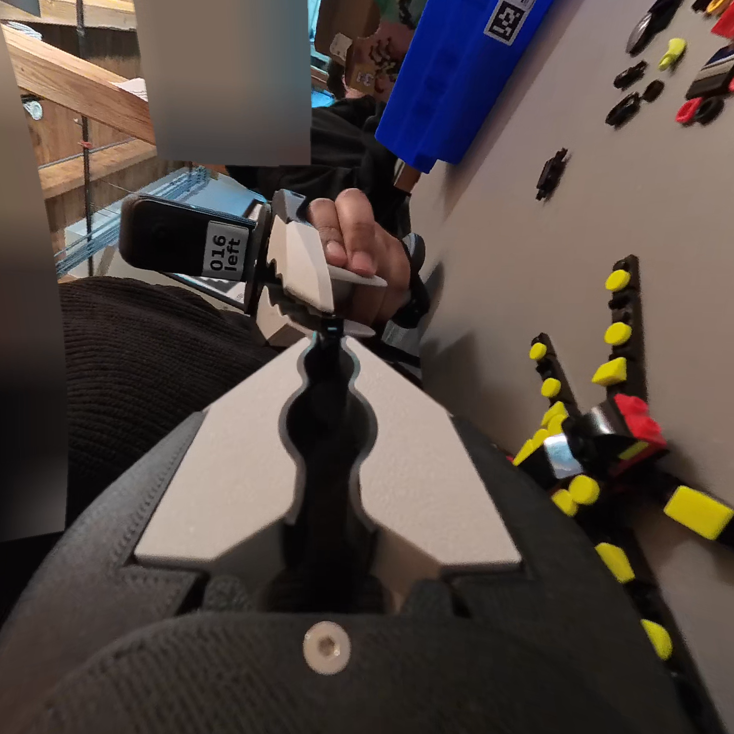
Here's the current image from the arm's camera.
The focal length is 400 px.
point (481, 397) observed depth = 234 mm
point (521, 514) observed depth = 74 mm
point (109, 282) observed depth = 345 mm
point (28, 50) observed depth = 1570 mm
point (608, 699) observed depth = 51 mm
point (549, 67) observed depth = 324 mm
